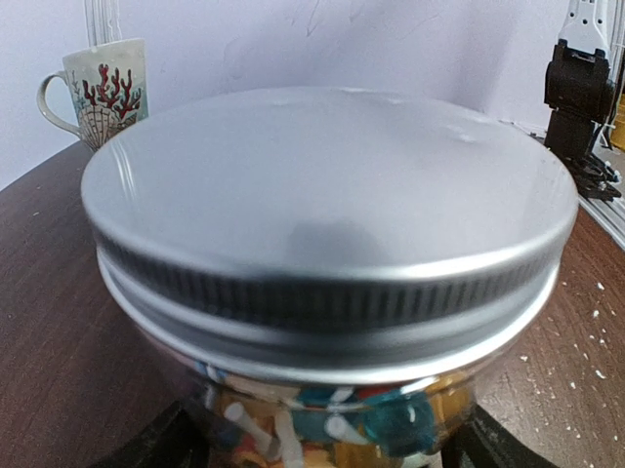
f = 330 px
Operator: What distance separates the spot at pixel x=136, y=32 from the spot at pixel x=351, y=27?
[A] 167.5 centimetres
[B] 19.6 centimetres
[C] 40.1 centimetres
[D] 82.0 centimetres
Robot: C
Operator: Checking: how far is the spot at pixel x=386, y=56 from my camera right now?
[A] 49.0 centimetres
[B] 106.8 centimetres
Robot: A
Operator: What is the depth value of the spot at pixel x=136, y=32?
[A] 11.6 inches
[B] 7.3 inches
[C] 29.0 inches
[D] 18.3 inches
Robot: D
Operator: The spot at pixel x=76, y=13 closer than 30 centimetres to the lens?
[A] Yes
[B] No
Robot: B
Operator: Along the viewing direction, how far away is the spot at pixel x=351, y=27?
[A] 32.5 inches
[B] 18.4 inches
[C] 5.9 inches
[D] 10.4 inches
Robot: B
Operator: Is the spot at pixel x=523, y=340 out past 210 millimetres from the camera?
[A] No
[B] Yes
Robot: A
